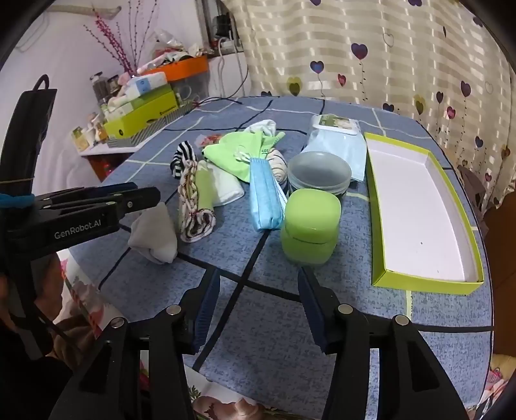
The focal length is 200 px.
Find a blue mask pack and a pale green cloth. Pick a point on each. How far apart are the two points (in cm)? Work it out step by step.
Blue mask pack: pixel (267, 215), depth ≈ 20.0 cm
Pale green cloth: pixel (257, 145), depth ≈ 25.6 cm
Gap across the image ≈ 9.7 cm
Depth gap = 25.6 - 20.0 = 5.6 cm
Straight-line distance = √(gap across the image² + depth gap²) = √(9.7² + 5.6²) = 11.2 cm
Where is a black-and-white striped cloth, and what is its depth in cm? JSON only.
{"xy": [185, 152], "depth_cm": 28.1}
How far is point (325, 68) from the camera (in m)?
0.487
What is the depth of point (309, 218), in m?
0.156
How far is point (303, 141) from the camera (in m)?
0.352
